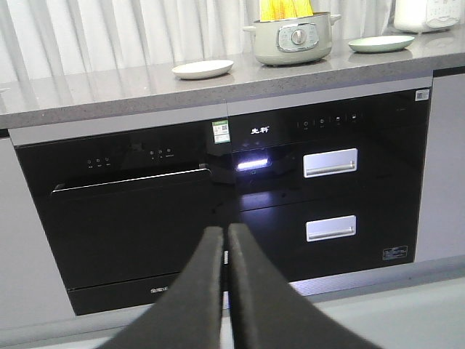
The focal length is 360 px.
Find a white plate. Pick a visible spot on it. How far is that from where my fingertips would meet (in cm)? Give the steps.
Where the fingertips would meet: at (225, 251), depth ≈ 12.0 cm
White plate: at (208, 72), depth ≈ 105.7 cm
Forward = object depth − fingertip depth = 105.7 − 12.0 = 93.7 cm
Right of the fingertips ≈ -4.5 cm
Down from the fingertips ≈ -28.6 cm
Total distance = √(forward² + right² + down²) = √(93.7² + (-4.5)² + (-28.6)²) = 98.1 cm
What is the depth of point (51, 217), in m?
1.066
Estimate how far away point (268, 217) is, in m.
1.153
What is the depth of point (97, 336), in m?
1.270
